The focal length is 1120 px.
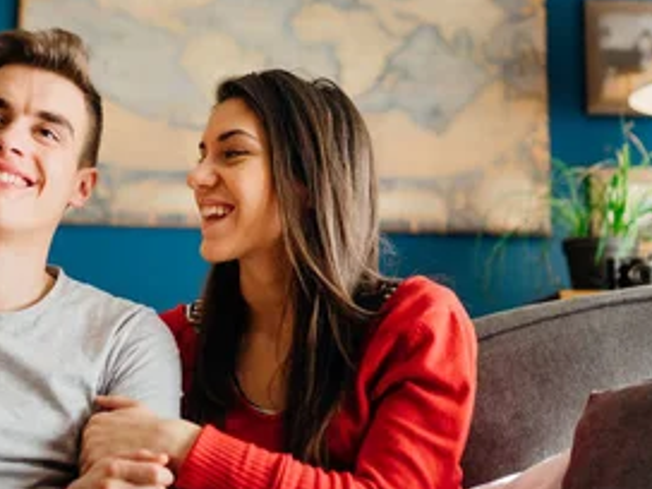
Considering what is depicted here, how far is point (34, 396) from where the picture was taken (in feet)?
4.20

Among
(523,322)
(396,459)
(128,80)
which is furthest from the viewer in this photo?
(128,80)

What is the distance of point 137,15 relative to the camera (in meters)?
2.92

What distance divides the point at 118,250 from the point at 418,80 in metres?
0.90

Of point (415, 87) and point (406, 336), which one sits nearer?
point (406, 336)

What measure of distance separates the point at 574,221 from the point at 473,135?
1.12 feet

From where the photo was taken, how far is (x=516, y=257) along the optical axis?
9.64 feet

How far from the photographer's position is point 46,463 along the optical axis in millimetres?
1258

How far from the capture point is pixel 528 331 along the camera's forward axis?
1655 mm

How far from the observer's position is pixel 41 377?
1283mm

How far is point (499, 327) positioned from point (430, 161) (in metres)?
1.30

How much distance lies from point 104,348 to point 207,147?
38cm

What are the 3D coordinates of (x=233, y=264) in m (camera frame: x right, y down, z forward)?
(-0.14, 0.03, 1.68)

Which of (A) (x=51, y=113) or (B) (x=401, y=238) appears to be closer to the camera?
(A) (x=51, y=113)

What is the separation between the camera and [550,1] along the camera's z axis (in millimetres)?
3036

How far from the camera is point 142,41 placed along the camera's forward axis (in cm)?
291

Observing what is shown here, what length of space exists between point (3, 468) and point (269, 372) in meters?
0.44

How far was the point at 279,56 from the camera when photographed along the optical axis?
2.95 m

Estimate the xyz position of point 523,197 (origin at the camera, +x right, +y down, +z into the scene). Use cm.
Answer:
(50, -12, 294)

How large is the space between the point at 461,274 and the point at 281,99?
143 centimetres

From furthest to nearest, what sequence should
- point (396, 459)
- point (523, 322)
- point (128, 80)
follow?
1. point (128, 80)
2. point (523, 322)
3. point (396, 459)

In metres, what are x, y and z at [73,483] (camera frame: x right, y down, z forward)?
(-0.28, 0.26, 1.21)
